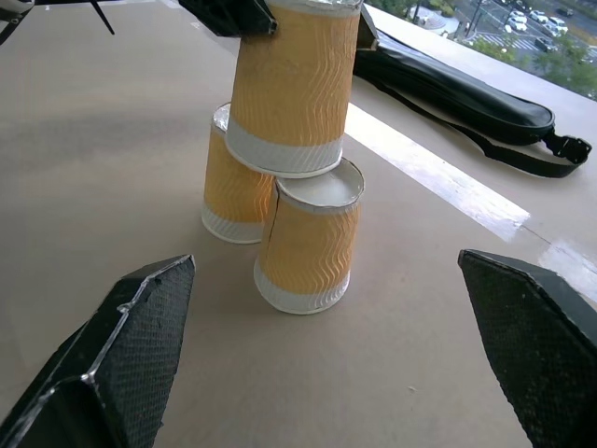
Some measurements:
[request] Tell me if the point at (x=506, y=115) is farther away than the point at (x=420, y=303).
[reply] Yep
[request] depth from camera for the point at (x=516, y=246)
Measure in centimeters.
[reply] The point at (x=516, y=246) sits about 30.6 centimeters away.
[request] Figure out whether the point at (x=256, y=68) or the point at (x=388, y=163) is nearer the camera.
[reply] The point at (x=256, y=68) is nearer.
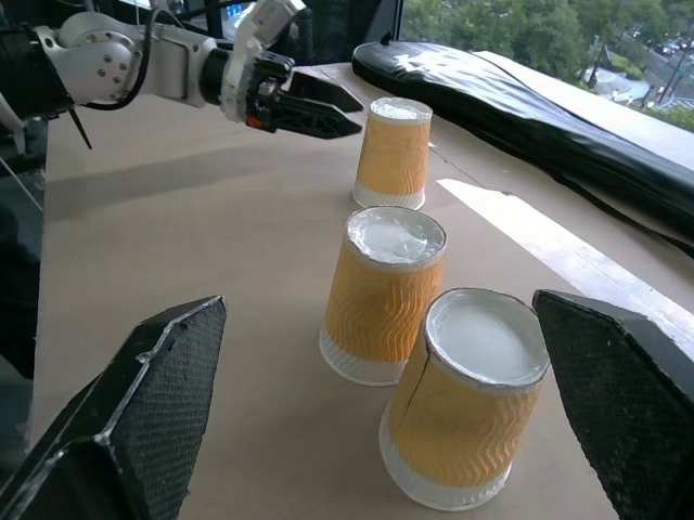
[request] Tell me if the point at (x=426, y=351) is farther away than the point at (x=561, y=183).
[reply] Nope
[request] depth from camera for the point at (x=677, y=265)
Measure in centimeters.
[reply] The point at (x=677, y=265) sits about 35.9 centimeters away.
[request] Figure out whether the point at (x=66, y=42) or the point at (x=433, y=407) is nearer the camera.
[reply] The point at (x=433, y=407) is nearer.
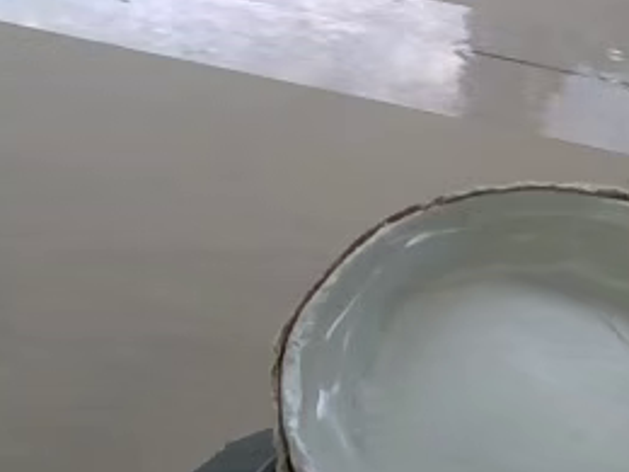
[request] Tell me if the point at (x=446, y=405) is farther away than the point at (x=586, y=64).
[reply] Nope
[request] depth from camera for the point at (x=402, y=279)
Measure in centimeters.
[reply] The point at (x=402, y=279) sits about 8.5 centimeters away.
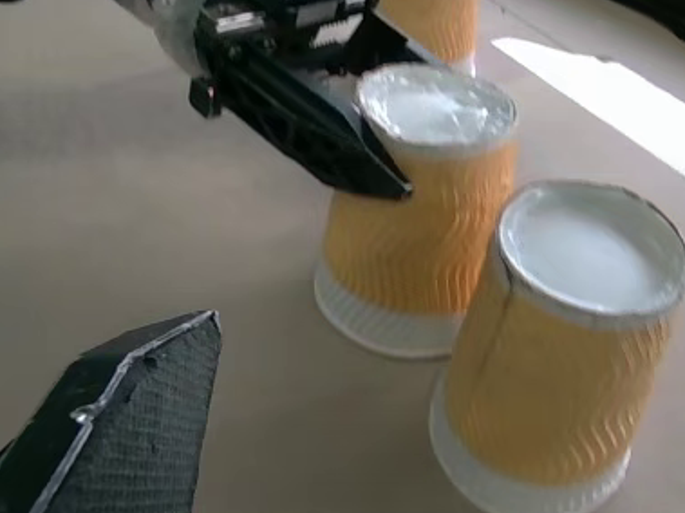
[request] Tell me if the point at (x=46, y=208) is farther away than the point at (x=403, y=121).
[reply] Yep
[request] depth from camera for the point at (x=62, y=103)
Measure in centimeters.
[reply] The point at (x=62, y=103) sits about 37.6 centimeters away.
